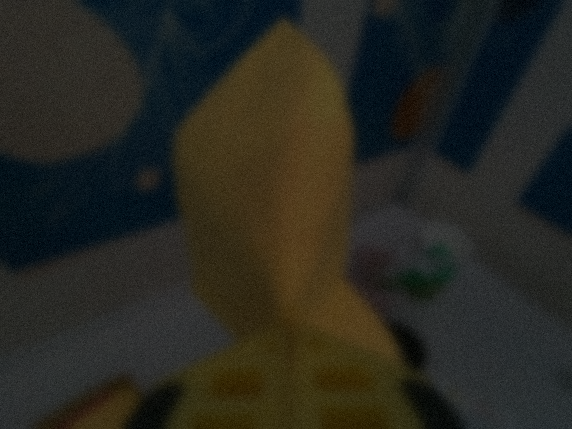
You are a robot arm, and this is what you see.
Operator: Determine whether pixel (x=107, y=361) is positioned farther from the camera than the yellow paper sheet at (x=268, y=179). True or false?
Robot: true
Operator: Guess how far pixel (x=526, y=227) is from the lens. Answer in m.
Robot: about 0.707 m
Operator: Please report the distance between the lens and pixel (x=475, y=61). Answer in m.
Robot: about 0.694 m
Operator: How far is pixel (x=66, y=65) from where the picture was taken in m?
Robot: about 0.351 m
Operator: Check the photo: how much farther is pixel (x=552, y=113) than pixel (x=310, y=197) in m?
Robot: about 0.518 m
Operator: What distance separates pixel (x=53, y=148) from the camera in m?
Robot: about 0.389 m
